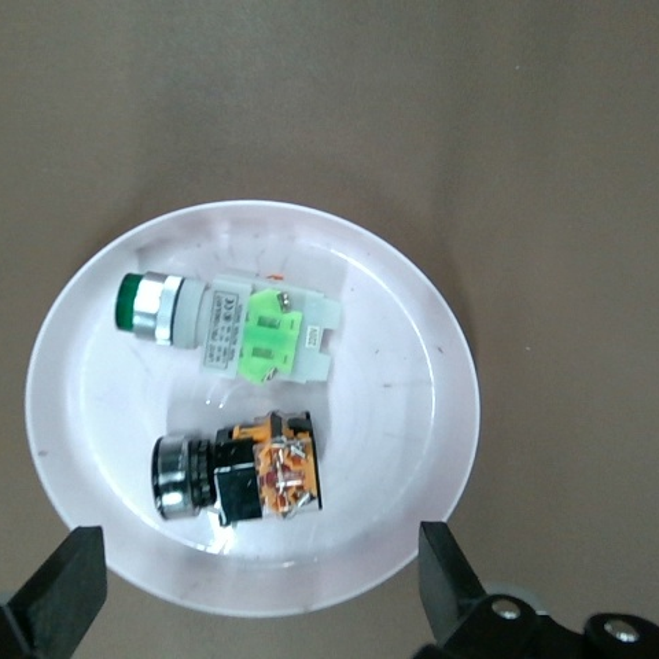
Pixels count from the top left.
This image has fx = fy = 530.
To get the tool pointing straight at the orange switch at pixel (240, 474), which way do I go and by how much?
left by 0.5 inches, then up by 0.1 inches
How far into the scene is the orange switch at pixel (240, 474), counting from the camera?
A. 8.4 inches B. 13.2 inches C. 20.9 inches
A.
